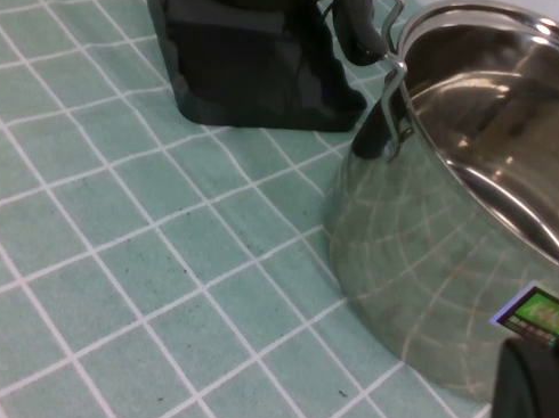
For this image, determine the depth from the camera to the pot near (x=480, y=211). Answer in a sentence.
The image puts the pot near (x=480, y=211) at a depth of 31.2 centimetres.
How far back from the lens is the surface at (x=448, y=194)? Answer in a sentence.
Seen from the camera, the surface at (x=448, y=194) lies at a depth of 32.4 centimetres.
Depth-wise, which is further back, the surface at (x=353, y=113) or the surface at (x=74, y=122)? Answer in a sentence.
Checking the surface at (x=353, y=113) against the surface at (x=74, y=122), the farther from the camera turns out to be the surface at (x=353, y=113).
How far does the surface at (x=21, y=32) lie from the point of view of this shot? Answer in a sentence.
The surface at (x=21, y=32) has a depth from the camera of 44.9 centimetres.
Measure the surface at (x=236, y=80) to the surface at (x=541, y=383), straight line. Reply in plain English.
Straight-line distance, the surface at (x=236, y=80) to the surface at (x=541, y=383): 41.3 centimetres.
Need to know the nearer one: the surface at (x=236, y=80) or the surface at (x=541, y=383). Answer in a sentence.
Out of the surface at (x=236, y=80) and the surface at (x=541, y=383), closest to the camera is the surface at (x=541, y=383).
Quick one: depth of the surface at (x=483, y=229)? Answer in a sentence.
Seen from the camera, the surface at (x=483, y=229) lies at a depth of 31.6 centimetres.
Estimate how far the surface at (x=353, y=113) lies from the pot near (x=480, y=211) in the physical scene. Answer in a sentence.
Between the pot near (x=480, y=211) and the surface at (x=353, y=113), the distance is 21.7 centimetres.
